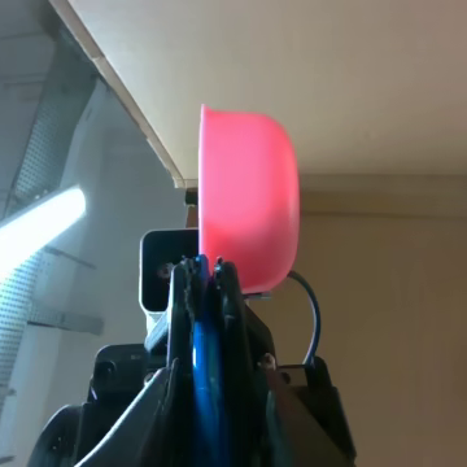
the pink scoop vertical displacement from TCP boresight, wrist camera - 3.2 centimeters up
the pink scoop approach depth from the jaw tips - 5.3 centimeters
the pink scoop side-to-side offset from the jaws - 0.9 centimeters right
